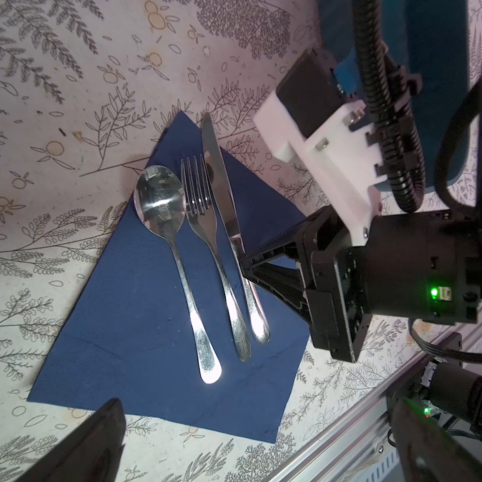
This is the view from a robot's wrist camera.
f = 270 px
**Question:** If the gripper were to line up with the fork at (202, 218), would it shift left or right?
**Answer:** left

**Question:** If the gripper were to line up with the silver spoon at (158, 194), would it shift left or right?
**Answer:** left

**Question:** If the gripper were to line up with the dark blue paper napkin at (123, 351), would it shift left or right?
**Answer:** left

**Question:** If the gripper were to line up with the knife at (221, 186), would it shift left or right?
**Answer:** left

**Question:** From the tips of the fingers, how far forward along the approach axis is the silver spoon at (158, 194)?
**Answer:** 0.124 m

